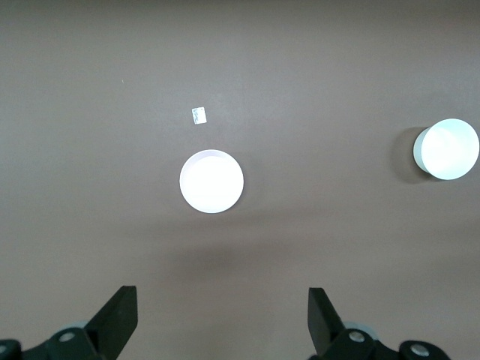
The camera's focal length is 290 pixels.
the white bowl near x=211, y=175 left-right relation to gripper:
left
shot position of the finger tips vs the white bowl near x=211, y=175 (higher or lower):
lower
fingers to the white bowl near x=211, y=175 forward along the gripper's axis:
17 inches
